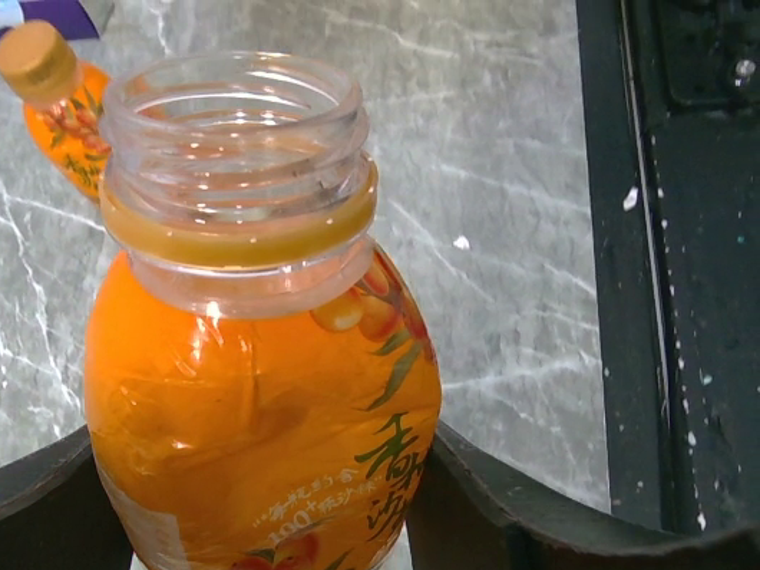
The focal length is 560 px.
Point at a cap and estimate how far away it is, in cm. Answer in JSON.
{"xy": [33, 56], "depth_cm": 29.8}
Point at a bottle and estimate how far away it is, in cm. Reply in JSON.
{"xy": [263, 376], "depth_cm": 7.9}
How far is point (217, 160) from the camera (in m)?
0.07
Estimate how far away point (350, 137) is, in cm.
7.1
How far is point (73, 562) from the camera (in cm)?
9.5
